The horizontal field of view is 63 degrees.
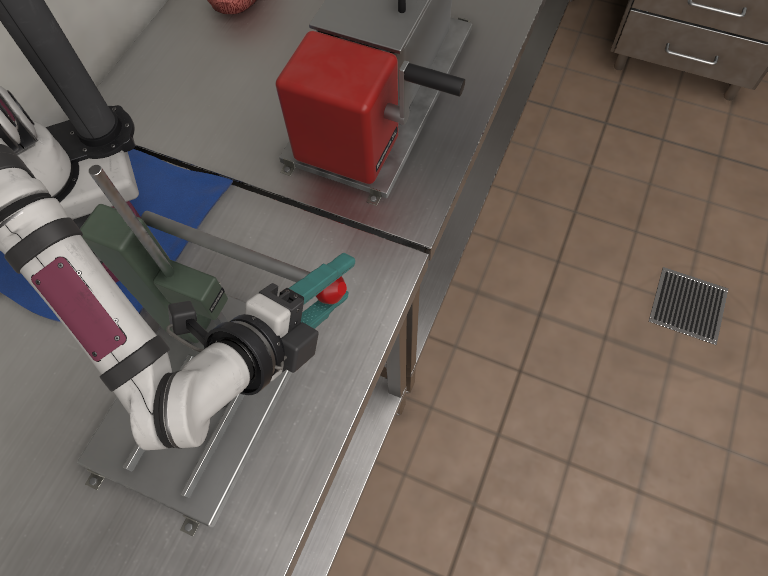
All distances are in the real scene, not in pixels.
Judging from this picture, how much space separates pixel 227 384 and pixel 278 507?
14.81 inches

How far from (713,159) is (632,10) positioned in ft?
1.88

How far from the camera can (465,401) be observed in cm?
180.5

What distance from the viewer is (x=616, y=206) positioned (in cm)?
208.0

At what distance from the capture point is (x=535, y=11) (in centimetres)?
122.5

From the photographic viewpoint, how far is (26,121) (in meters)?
0.75

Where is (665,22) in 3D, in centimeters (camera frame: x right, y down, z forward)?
(91.8, -86.6, 205.1)

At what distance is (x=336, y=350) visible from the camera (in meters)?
0.93

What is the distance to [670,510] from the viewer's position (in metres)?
1.66

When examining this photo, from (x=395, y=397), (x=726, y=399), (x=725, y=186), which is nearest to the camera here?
(x=395, y=397)

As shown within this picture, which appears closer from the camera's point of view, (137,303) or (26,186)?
(26,186)

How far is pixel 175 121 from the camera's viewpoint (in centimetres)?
112.8

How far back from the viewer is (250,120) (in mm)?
1125

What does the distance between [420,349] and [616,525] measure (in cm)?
68.8

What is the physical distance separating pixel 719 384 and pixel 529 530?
0.70 metres

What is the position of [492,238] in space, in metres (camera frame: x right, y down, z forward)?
(0.352, -0.160, 2.040)

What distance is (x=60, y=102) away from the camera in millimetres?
795

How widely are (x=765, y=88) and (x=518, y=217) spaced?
108.3 centimetres

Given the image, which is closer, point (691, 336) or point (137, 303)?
point (137, 303)

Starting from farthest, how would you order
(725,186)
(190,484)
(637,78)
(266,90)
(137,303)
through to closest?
(637,78) > (725,186) > (266,90) > (137,303) > (190,484)

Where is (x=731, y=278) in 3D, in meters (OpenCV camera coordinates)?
(1.078, -0.029, 1.953)

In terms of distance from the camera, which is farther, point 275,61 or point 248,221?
point 275,61

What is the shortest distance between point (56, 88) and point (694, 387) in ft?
5.70
